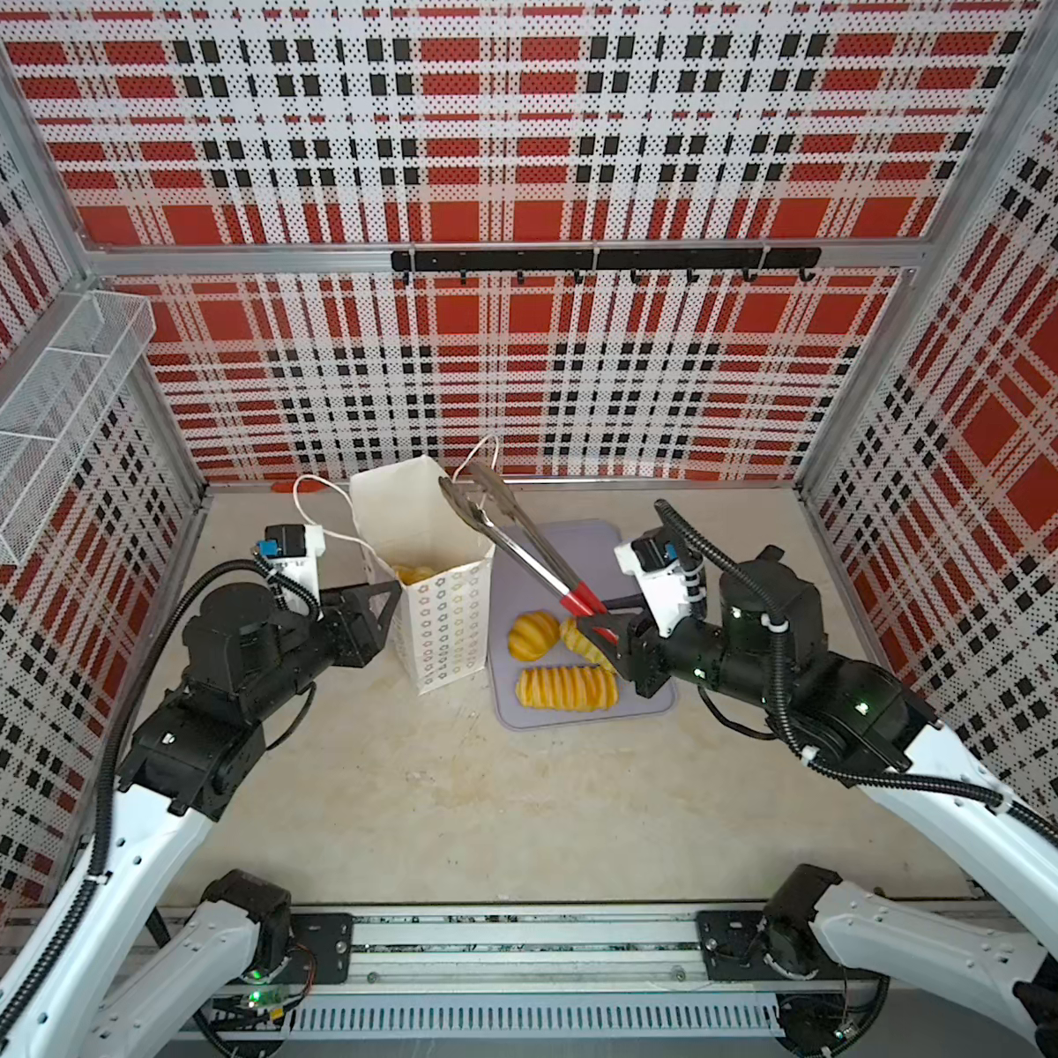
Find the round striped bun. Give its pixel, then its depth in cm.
(532, 633), 98.0 cm
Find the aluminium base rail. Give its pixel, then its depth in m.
(444, 972), 0.741 m
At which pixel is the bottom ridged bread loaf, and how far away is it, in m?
(544, 689), 0.919 m
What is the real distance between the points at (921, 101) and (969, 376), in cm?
34.4
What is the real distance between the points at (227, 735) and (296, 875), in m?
0.414
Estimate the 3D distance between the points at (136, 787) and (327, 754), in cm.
45.6
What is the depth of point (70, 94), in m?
0.771
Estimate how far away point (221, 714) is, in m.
0.518
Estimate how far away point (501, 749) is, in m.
0.906
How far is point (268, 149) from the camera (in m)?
0.816
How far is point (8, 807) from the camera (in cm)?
77.8
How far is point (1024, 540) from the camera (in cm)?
78.3
